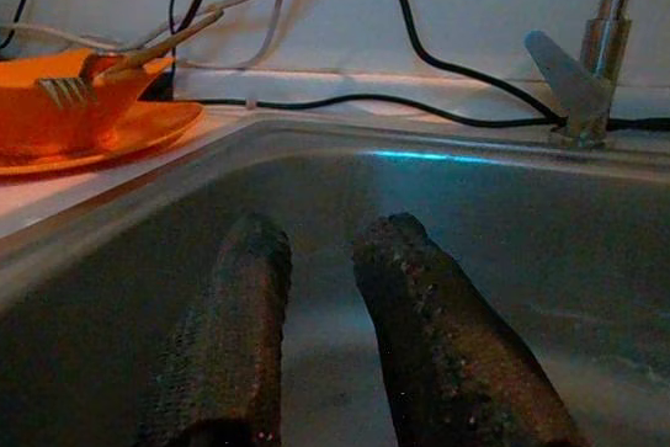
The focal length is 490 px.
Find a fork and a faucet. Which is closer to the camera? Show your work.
Fork: pixel (68, 91), depth ≈ 28.5 cm
Faucet: pixel (583, 83), depth ≈ 32.0 cm
Comparison: 28.5 < 32.0
Answer: fork
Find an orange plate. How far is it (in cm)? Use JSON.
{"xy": [173, 118], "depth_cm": 39.7}
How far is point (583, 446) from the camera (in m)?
0.055
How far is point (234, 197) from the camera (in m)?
0.345
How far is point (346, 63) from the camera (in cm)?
46.5
